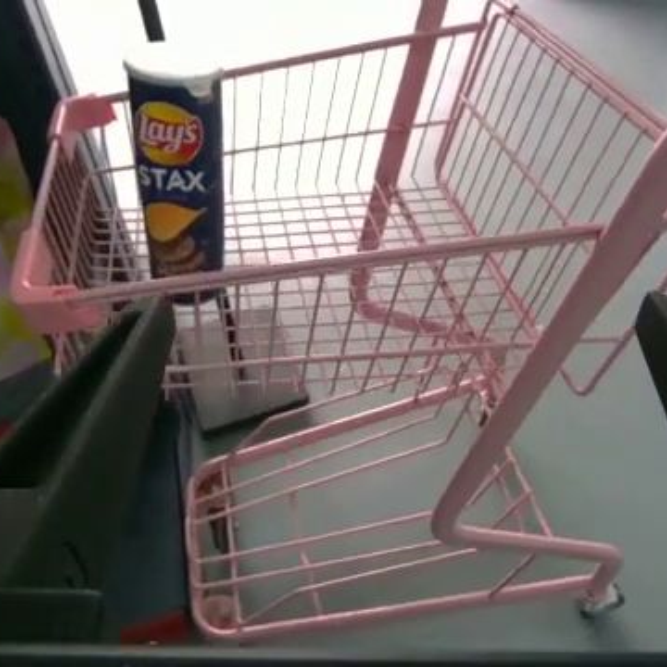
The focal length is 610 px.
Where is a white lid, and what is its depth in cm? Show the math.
Pixel: (176, 63)
Edge pixels: (124, 62), (222, 72)
Apparent size = sqrt((222 - 124)**2 + (72 - 62)**2) = 99 px
Physical size ~ 6.5 cm
Distance from the camera = focal length * physical size / apparent size = 610 * 6.5 / 99 = 40.1 cm
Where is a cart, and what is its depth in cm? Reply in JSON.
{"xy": [654, 167], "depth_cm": 34.7}
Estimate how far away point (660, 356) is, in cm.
11.1
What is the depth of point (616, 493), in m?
1.117
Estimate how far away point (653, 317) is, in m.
0.115
